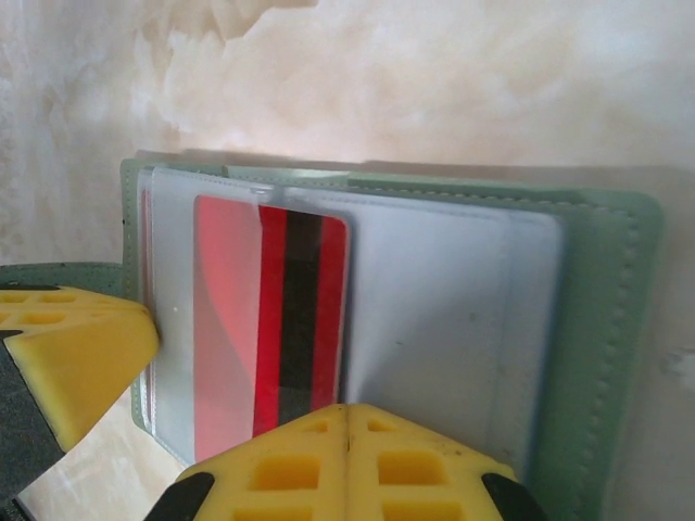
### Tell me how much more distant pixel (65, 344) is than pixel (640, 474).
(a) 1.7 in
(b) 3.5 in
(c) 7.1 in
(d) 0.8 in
a

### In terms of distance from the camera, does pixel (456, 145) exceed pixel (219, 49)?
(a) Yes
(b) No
b

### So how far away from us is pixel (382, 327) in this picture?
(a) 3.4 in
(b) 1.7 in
a

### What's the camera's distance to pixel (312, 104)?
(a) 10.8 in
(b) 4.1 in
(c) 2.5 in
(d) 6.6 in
b

